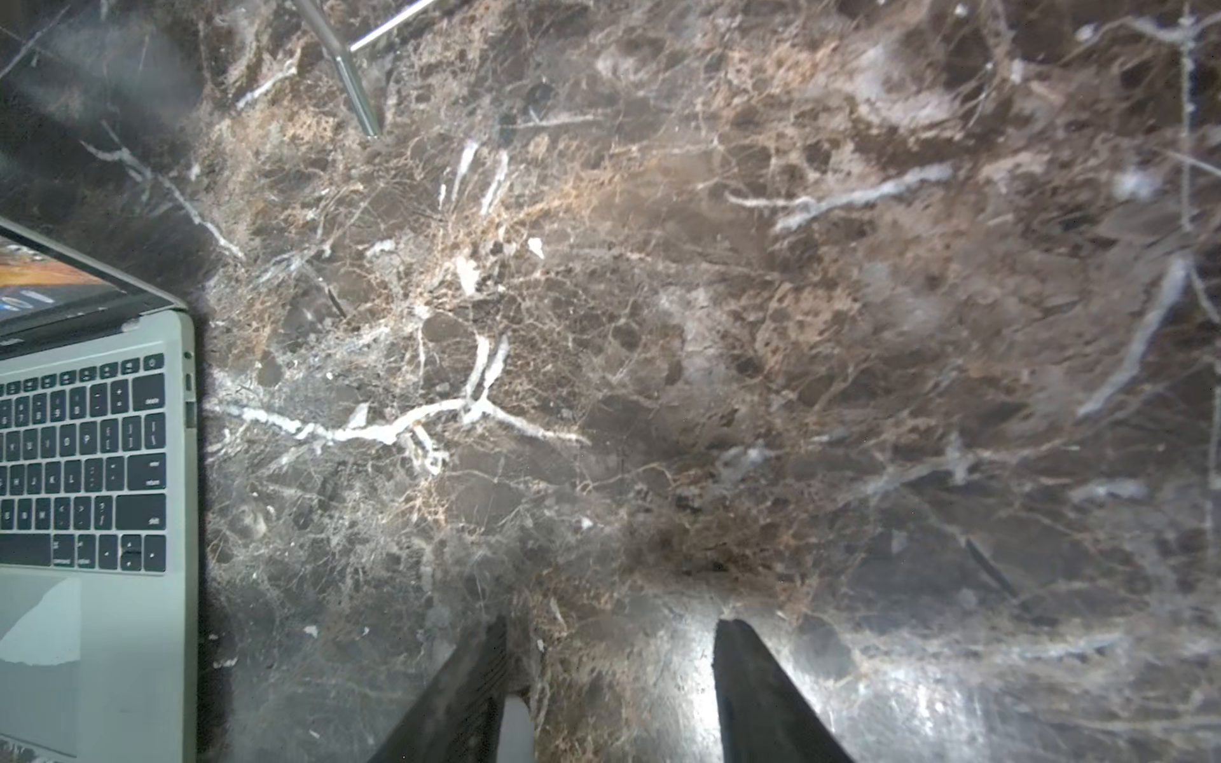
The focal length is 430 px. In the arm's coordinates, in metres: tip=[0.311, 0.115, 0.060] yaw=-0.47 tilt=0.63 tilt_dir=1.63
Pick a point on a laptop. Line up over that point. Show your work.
Laptop: pixel (99, 465)
Spot straight below the gripper: (658, 567)
Offset right in the picture ≈ -0.295 m
Offset up in the picture ≈ 0.024 m
Picture right, in the arm's axes = (cos(yaw), sin(yaw)) = (cos(-0.47), sin(-0.47)) = (0.892, -0.453)
Picture up, in the arm's axes = (-sin(yaw), cos(yaw)) = (0.453, 0.892)
Move = offset right × picture right + offset up × picture up = -0.295 × (0.892, -0.453) + 0.024 × (0.453, 0.892) = (-0.252, 0.155) m
New position = tip + move = (0.311, 0.115) + (-0.252, 0.155) = (0.059, 0.270) m
Distance to move = √((-0.252)² + 0.155²) = 0.296 m
Lined up to begin with (within 0.02 m)? 0.296 ≥ 0.02, so no
